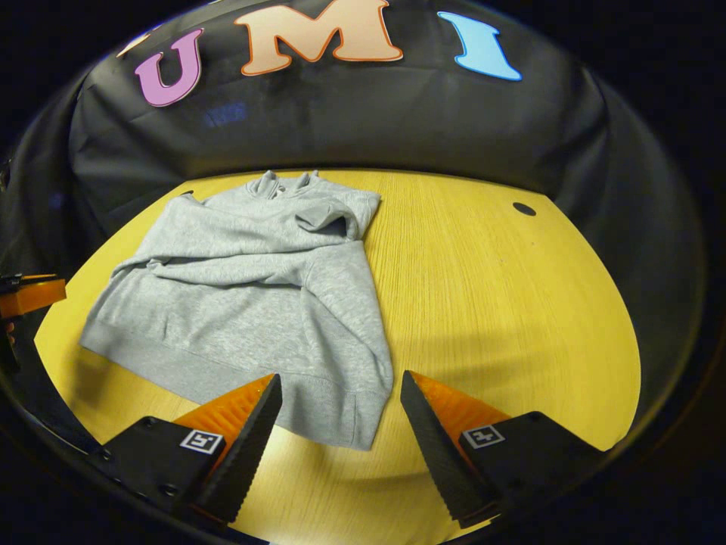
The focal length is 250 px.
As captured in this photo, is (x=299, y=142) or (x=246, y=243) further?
(x=299, y=142)

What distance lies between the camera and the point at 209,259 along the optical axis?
28.8cm

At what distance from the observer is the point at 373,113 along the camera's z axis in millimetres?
447

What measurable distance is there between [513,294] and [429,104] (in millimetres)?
490

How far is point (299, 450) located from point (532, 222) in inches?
21.77

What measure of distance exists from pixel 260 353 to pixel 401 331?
134 millimetres

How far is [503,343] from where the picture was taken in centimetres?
20.6

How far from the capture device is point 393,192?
458 mm

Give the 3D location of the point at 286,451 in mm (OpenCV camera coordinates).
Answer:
(-53, 153, 129)

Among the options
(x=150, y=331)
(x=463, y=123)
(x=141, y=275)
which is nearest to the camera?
(x=150, y=331)

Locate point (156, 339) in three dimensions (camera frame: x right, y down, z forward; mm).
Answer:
(-228, 84, 188)

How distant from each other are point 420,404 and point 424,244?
0.826ft

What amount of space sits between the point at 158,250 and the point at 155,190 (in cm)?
53.2

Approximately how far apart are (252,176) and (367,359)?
59.6 centimetres

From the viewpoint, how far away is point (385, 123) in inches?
18.30

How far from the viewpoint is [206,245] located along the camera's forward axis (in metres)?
0.285

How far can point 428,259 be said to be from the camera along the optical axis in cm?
30.0

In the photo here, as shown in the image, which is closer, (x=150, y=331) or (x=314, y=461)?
(x=314, y=461)

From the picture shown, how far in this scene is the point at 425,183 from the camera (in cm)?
50.5

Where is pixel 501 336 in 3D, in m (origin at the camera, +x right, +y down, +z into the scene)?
(0.144, 0.072, 0.212)

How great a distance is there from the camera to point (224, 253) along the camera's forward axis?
0.941 ft

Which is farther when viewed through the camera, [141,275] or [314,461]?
[141,275]

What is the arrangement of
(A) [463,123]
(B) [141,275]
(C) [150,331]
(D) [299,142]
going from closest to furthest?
(C) [150,331]
(B) [141,275]
(A) [463,123]
(D) [299,142]
